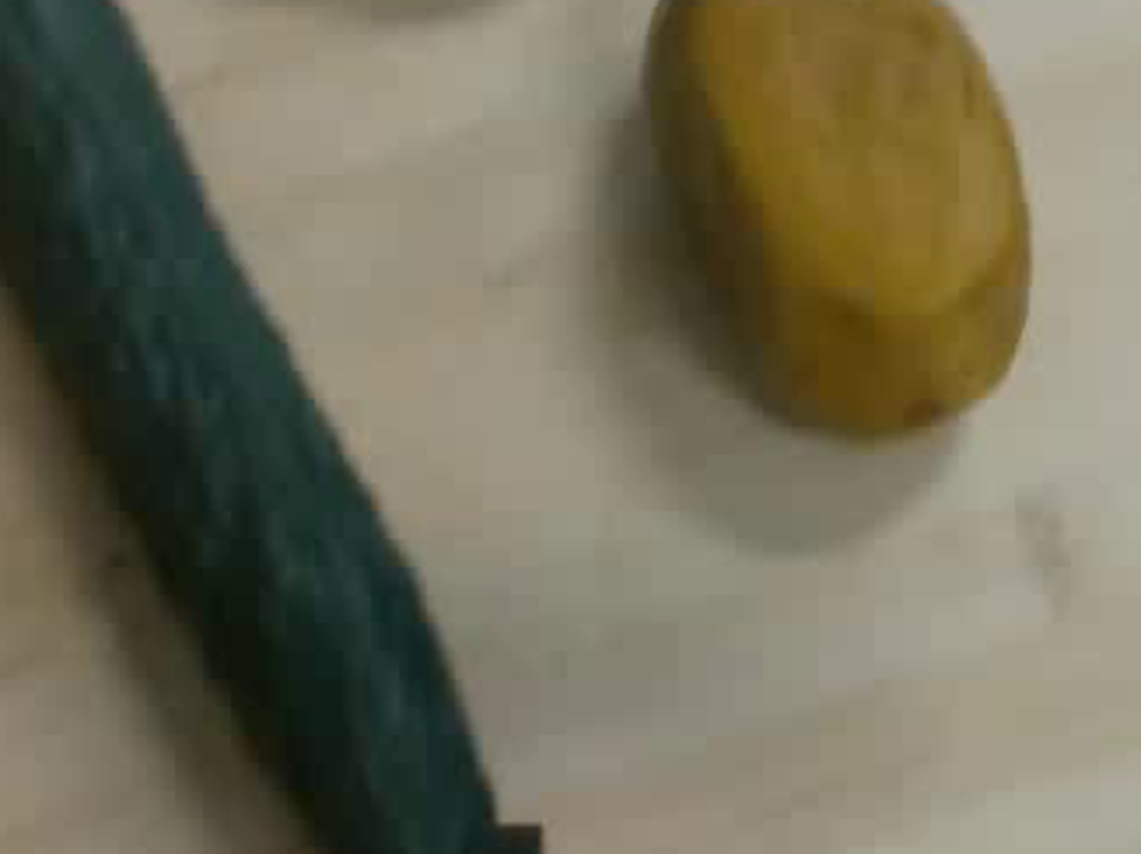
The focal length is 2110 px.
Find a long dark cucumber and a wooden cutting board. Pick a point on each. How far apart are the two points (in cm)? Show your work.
Long dark cucumber: pixel (8, 36), depth ≈ 33.6 cm
Wooden cutting board: pixel (848, 719), depth ≈ 35.0 cm
Gap in the image plane ≈ 17.3 cm
Depth gap = 35.0 - 33.6 = 1.4 cm
Straight-line distance = √(gap in the image plane² + depth gap²) = √(17.3² + 1.4²) = 17.4 cm
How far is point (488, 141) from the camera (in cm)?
37.7
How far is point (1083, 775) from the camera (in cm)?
35.0
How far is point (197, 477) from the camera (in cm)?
32.0
